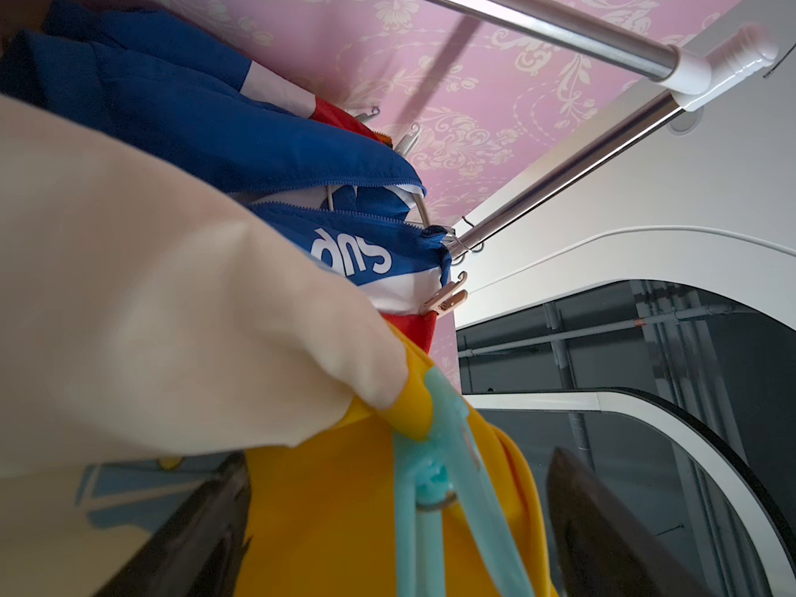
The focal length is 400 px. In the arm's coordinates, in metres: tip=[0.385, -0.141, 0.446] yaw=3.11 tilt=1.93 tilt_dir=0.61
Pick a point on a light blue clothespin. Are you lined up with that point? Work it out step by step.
Light blue clothespin: pixel (442, 484)
Going straight down, the gripper lands at: (401, 467)
Gap right in the picture ≈ 0.002 m
Gap up in the picture ≈ 0.004 m
Picture right, in the arm's axes = (cos(yaw), sin(yaw)) = (cos(3.11), sin(3.11)) = (-1.000, 0.032)
Picture up, in the arm's axes = (-sin(yaw), cos(yaw)) = (-0.032, -1.000)
Move = gap right × picture right + gap up × picture up = 0.002 × (-1.000, 0.032) + 0.004 × (-0.032, -1.000) = (-0.002, -0.004) m
Target = tip + move = (0.385, -0.141) + (-0.002, -0.004) = (0.383, -0.145) m
Length of the move = √((-0.002)² + (-0.004)²) = 0.004 m
Lined up (within 0.02 m)? 0.004 < 0.02, so yes
